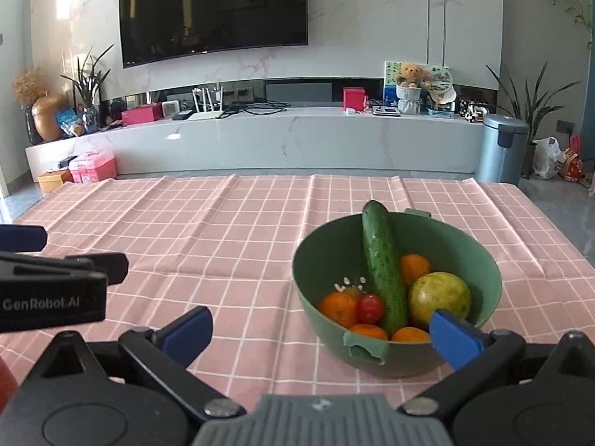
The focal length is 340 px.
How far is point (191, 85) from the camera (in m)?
1.884
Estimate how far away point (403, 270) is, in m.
0.350
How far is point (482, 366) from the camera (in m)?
0.069
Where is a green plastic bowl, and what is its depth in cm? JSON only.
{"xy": [328, 256], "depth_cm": 36.4}
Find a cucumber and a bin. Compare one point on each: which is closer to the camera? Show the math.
Cucumber: pixel (378, 242), depth ≈ 33.6 cm
Bin: pixel (504, 134), depth ≈ 138.0 cm
Depths: 33.6 < 138.0
Closer to the camera: cucumber
